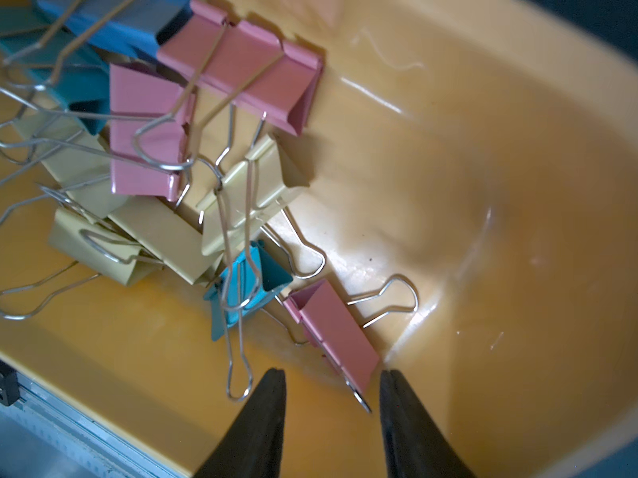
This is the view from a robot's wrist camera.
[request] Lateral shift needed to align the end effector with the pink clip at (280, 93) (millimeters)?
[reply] 17 to the left
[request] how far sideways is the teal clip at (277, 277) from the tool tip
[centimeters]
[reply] 2.3 to the left
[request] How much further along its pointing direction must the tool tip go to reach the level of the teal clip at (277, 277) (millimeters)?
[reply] 46
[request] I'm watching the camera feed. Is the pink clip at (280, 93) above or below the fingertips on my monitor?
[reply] above
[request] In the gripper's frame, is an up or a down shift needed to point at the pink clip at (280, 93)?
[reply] up
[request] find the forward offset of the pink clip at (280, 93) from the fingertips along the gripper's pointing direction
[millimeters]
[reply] 45
